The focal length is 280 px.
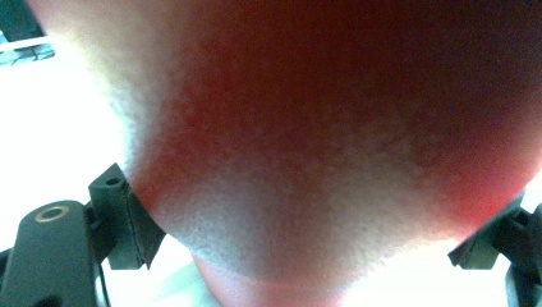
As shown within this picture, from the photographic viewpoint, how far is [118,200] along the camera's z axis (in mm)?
70
